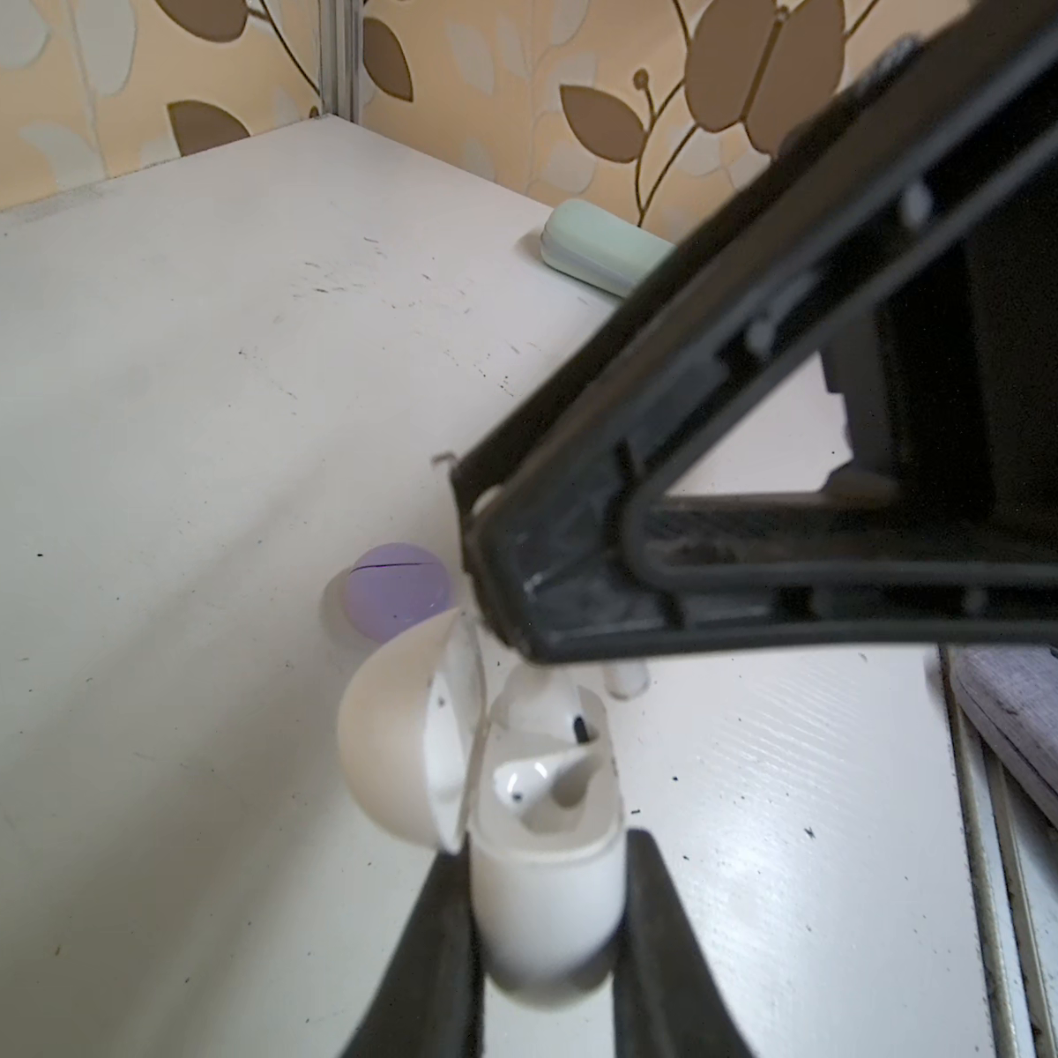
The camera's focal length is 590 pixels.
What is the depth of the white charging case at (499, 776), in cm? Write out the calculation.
Actual size: about 4.9 cm
Edge pixels: (393, 639), (616, 927)
Apparent size = sqrt((616 - 393)^2 + (927 - 639)^2) = 364 px
Distance = focal length * actual size / apparent size = 590 * 4.9 / 364 = 7.9 cm
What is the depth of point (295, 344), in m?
0.409
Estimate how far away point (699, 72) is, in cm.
61.4
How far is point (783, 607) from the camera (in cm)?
6.0
